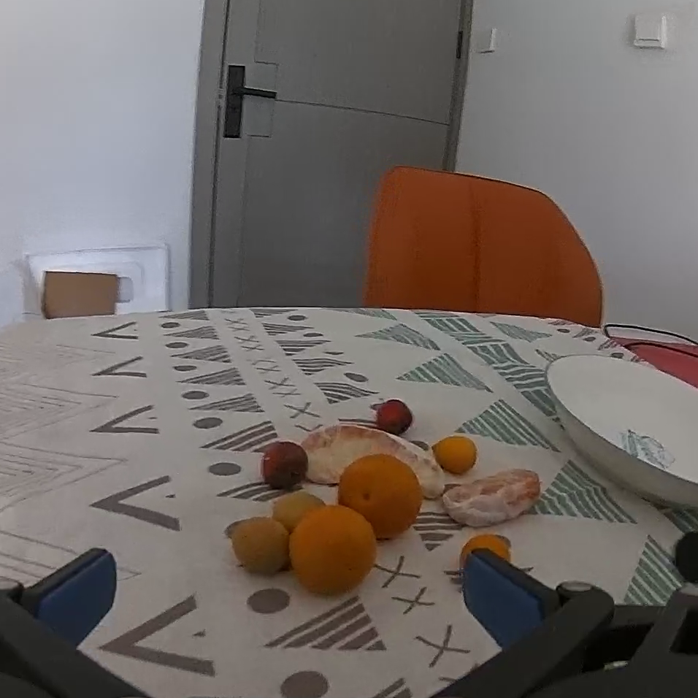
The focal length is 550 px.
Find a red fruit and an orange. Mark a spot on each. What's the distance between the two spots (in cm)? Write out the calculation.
Red fruit: at (283, 459), depth ~ 28.5 cm
Orange: at (332, 542), depth ~ 22.1 cm
Offset in the image plane ~ 3.7 cm
Depth offset = 28.5 - 22.1 = 6.4 cm
Straight-line distance = sqrt(offset in the image plane**2 + depth offset**2) = sqrt(3.7**2 + 6.4**2) = 7.4 cm
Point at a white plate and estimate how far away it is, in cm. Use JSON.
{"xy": [661, 436], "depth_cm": 37.5}
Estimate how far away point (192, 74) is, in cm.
134.4
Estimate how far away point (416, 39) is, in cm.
141.7
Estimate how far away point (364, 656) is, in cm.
20.4
